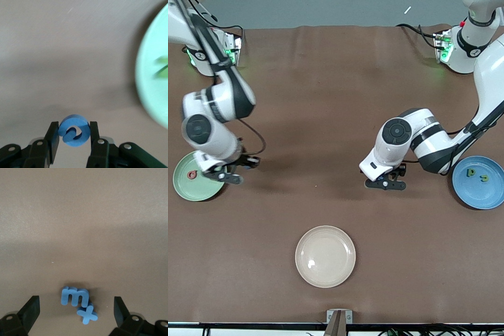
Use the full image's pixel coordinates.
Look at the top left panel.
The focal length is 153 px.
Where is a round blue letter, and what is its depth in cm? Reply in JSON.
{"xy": [72, 122], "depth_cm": 14.6}
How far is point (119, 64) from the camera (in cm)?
21.0
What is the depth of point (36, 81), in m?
0.22
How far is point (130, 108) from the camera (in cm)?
22.6
